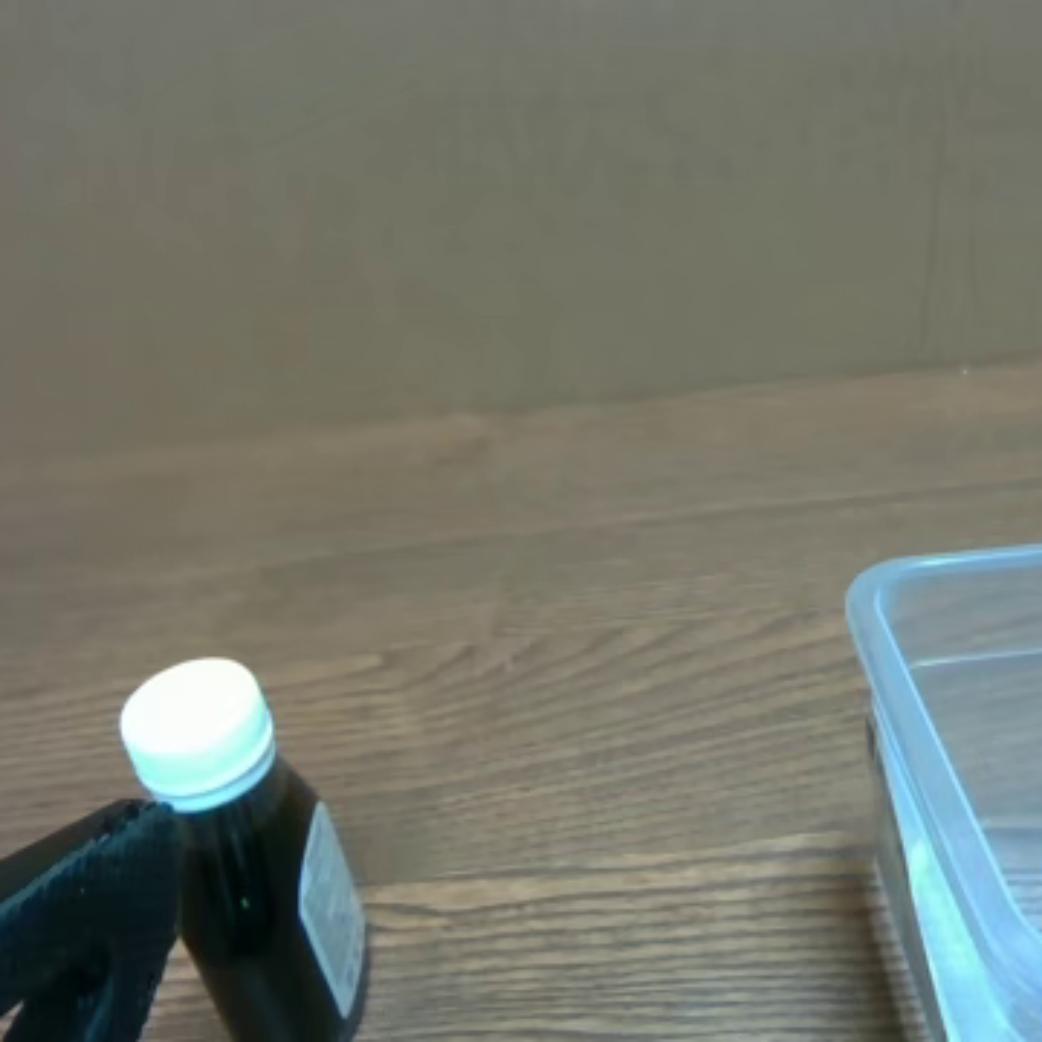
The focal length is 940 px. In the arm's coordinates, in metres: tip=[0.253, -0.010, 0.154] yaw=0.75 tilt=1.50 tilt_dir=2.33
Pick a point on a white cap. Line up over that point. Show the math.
White cap: pixel (195, 713)
Going straight down, the gripper lands: below the image
Error right in the image ≈ -0.100 m
Error up in the image ≈ 0.093 m
Image right, in the arm's axes = (cos(yaw), sin(yaw)) = (cos(0.75), sin(0.75)) = (0.732, 0.682)
Image up, in the arm's axes = (-sin(yaw), cos(yaw)) = (-0.682, 0.732)
Move = error right × image right + error up × image up = -0.100 × (0.732, 0.682) + 0.093 × (-0.682, 0.732) = (-0.137, 0.000) m
New position = tip + move = (0.253, -0.010) + (-0.137, 0.000) = (0.116, -0.010) m
Length of the move = √((-0.137)² + 0.000²) = 0.137 m
Lined up already (within 0.02 m)? 0.137 ≥ 0.02, so no
